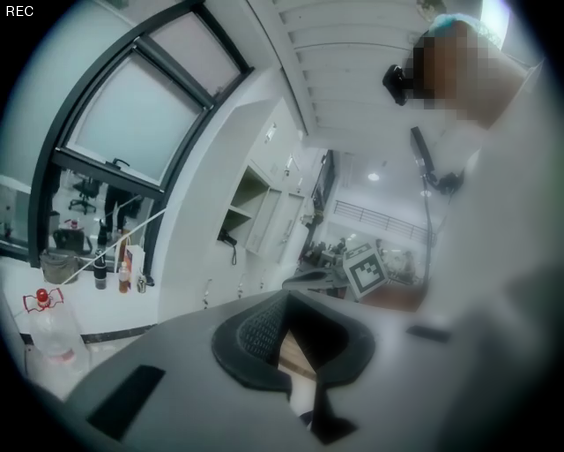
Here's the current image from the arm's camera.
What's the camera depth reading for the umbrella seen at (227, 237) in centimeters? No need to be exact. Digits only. 73
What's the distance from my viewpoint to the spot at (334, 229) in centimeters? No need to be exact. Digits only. 632
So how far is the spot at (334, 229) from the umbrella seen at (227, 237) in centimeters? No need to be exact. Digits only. 626
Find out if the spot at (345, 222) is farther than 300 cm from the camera Yes
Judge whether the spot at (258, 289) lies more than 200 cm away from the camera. No
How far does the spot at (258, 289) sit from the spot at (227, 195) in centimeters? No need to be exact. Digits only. 91
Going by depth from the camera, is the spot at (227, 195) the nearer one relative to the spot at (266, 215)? Yes
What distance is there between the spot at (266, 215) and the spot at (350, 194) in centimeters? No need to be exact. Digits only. 654
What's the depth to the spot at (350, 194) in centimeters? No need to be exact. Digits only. 617
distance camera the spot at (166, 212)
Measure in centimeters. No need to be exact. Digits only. 82
